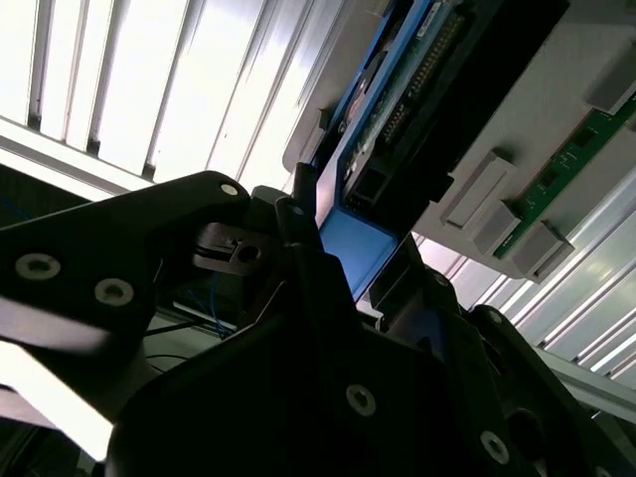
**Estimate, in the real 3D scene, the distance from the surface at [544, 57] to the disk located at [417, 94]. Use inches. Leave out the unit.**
6.8

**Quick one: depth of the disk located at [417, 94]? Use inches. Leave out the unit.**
3.9

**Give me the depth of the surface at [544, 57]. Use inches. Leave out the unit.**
8.6

